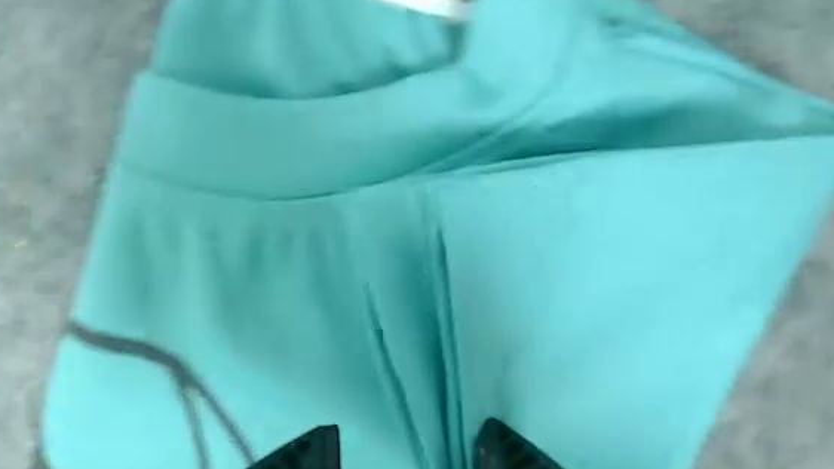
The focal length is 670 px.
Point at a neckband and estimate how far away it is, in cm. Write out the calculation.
Location: (340, 128)
Opposite edges: (126, 166), (569, 39)
Apparent size = sqrt((569 - 126)^2 + (166 - 39)^2) = 461 px
True size: about 9.7 cm
Depth = focal length * true size / apparent size = 670 * 9.7 / 461 = 14.1 cm
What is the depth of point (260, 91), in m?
0.137
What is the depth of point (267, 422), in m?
0.148
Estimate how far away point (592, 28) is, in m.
0.123
